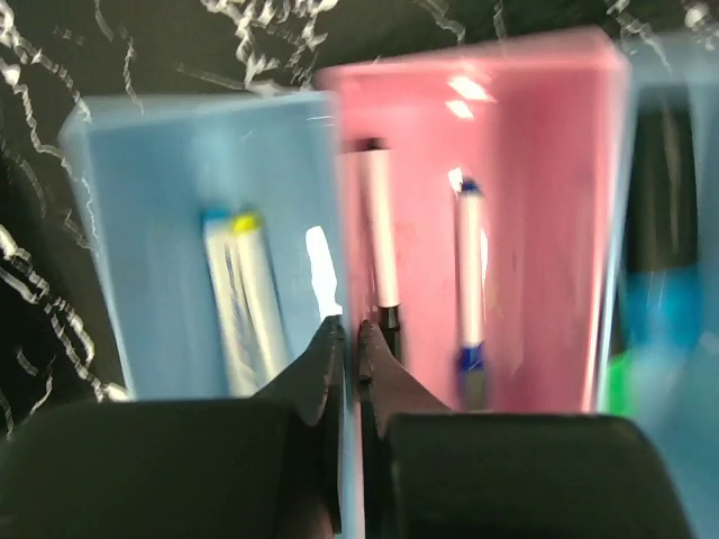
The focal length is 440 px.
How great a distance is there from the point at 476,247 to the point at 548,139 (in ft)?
0.162

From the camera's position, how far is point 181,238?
20.0 centimetres

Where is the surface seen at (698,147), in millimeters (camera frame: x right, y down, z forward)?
(142, -53, 183)

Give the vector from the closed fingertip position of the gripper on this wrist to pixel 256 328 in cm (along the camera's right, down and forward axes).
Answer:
(-4.7, 0.6, 5.6)

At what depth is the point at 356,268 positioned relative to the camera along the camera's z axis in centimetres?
17.9

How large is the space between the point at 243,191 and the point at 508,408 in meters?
0.156

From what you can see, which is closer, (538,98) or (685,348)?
(538,98)

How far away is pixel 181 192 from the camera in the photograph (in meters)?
0.197

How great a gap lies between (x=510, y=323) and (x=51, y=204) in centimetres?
22.6

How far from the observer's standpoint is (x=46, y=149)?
8.13 inches

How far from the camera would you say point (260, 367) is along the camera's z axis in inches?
8.27

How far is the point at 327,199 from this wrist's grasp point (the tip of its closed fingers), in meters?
0.069

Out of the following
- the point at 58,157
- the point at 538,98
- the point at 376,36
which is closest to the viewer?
the point at 538,98

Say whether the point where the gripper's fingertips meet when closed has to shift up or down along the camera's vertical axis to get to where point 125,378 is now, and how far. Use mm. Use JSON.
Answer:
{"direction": "down", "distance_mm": 36}

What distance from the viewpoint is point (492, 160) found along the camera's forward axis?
7.02 inches

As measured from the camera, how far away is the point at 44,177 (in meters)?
0.210

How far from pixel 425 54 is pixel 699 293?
0.517 feet

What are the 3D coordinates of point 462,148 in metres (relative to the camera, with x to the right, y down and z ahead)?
(0.041, -0.051, 0.177)

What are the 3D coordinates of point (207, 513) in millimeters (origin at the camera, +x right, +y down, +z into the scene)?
(-12, 19, 35)

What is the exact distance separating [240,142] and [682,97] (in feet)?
0.613

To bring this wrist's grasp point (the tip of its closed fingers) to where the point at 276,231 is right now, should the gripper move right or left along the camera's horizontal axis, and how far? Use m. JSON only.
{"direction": "left", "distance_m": 0.036}

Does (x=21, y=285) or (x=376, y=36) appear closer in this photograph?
(x=376, y=36)

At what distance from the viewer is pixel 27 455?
1.22 inches

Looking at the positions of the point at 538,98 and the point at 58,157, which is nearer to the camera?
the point at 538,98

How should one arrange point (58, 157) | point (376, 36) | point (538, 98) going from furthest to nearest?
point (58, 157)
point (376, 36)
point (538, 98)

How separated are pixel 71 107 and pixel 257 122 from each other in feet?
0.298

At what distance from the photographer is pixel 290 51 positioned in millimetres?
188
